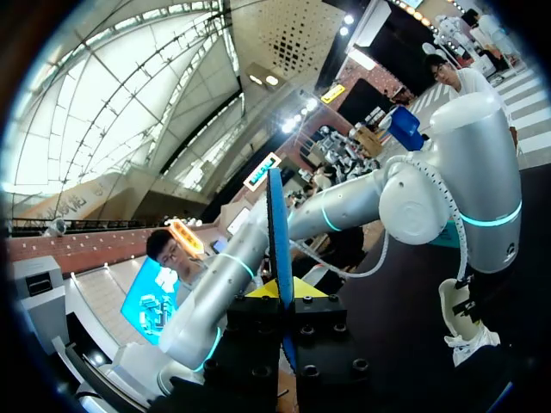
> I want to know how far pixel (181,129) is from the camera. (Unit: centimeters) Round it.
463
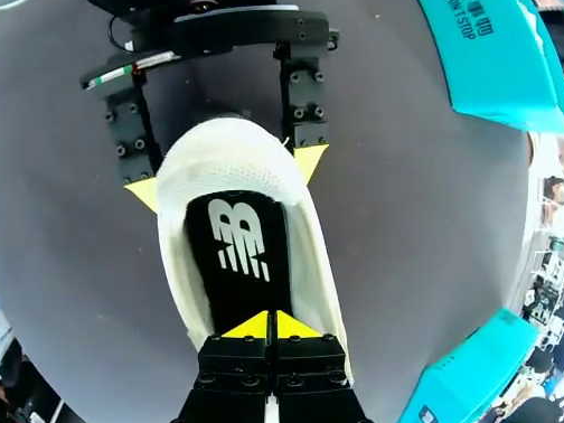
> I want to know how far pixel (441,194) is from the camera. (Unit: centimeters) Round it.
22
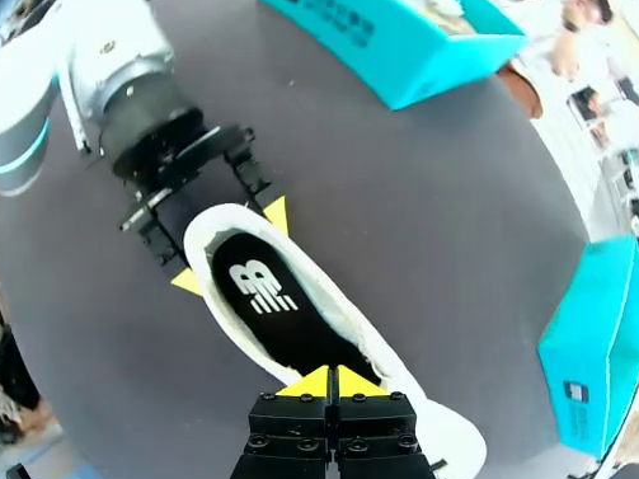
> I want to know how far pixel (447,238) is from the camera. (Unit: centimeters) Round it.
29
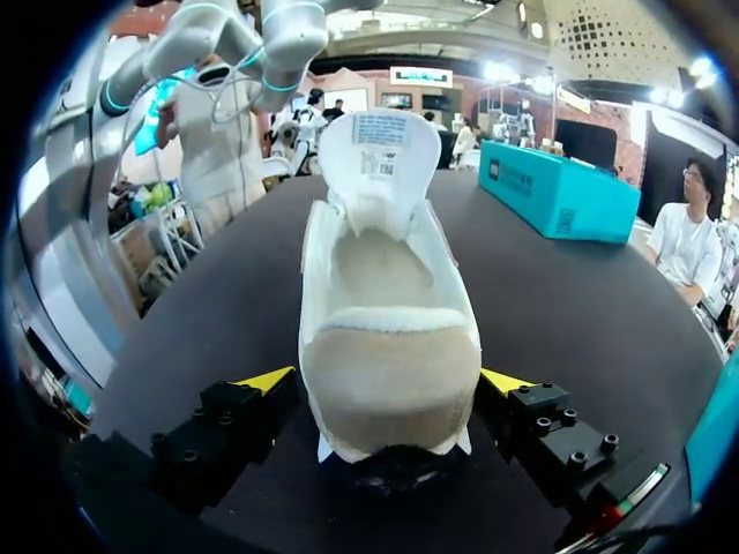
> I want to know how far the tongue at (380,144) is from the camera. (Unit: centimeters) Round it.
13
